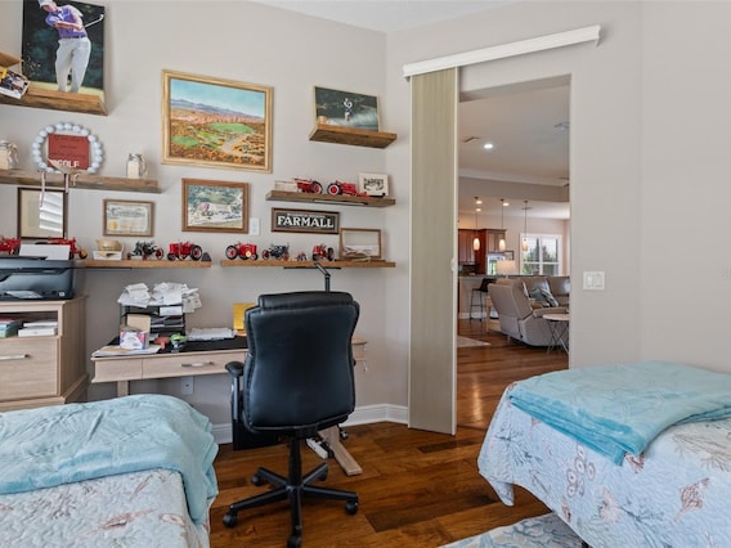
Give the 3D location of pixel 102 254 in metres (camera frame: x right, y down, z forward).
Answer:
(-1.50, -0.11, 2.15)

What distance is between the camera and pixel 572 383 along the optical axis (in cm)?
150

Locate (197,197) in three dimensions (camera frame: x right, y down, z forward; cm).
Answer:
(-109, -50, 247)

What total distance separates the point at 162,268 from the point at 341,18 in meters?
2.17

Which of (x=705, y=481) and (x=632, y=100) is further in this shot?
(x=632, y=100)

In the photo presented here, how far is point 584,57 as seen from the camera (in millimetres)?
2479

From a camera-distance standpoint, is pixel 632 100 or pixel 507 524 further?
pixel 632 100

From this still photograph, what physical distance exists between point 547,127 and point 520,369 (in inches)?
115

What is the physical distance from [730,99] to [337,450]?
9.08 feet

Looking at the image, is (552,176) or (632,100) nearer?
(632,100)

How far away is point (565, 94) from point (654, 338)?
2.65 meters

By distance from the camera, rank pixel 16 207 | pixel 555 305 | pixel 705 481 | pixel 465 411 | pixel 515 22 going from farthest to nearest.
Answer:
pixel 555 305
pixel 465 411
pixel 515 22
pixel 16 207
pixel 705 481

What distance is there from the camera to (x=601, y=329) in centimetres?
243

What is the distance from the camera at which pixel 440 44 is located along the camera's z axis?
2807 millimetres

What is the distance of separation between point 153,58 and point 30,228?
1265mm

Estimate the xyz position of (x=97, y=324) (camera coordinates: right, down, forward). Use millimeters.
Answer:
(-1613, 305, 2274)

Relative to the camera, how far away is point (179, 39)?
8.04ft

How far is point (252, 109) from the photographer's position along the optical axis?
262 cm

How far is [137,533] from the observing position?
0.59 metres

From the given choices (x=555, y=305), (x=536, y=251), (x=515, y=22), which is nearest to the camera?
(x=515, y=22)

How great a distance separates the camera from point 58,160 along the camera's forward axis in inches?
85.2

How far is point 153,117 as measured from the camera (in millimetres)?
2394

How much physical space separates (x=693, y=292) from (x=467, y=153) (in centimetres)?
415
